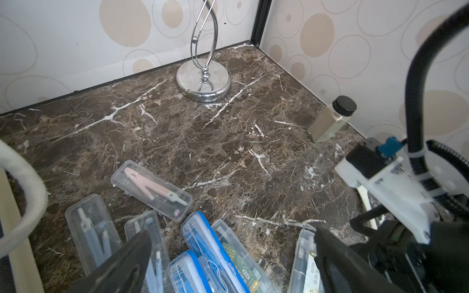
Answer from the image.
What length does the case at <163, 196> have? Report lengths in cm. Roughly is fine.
14 cm

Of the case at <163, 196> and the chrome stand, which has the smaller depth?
the case

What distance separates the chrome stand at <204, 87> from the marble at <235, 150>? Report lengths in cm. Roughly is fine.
17 cm

